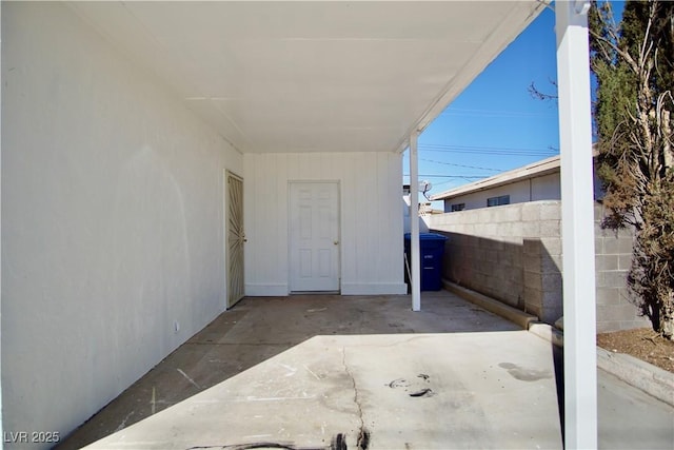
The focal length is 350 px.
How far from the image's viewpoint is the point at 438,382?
2.71m

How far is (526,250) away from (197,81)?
4071 millimetres

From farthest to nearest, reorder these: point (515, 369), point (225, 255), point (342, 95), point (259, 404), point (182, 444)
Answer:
point (225, 255), point (342, 95), point (515, 369), point (259, 404), point (182, 444)

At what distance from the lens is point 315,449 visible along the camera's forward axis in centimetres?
192

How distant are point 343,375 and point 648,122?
367 cm

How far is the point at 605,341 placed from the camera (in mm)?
3338

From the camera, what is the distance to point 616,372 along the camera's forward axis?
283 cm

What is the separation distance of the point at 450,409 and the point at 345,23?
8.75 ft

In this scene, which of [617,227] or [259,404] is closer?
[259,404]

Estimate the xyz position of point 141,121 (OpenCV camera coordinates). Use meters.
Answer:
(-1.65, -0.87, 2.93)

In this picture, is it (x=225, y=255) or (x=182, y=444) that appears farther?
(x=225, y=255)

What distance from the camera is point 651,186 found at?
3.24 meters

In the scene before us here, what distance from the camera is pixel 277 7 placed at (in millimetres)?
2146

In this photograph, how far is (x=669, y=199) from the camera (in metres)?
3.10

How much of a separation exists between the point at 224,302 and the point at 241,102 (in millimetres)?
2894

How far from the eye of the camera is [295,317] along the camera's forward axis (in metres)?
4.73

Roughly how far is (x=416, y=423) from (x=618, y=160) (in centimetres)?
324

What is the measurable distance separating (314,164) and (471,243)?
3.10 metres

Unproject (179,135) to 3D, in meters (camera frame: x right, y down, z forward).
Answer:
(-1.67, -0.95, 3.67)

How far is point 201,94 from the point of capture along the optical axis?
11.6ft

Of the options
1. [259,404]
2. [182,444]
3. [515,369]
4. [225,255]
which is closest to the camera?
[182,444]

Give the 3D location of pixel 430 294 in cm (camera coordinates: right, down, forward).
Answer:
(167, 125, 621)

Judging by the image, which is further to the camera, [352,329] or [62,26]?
[352,329]
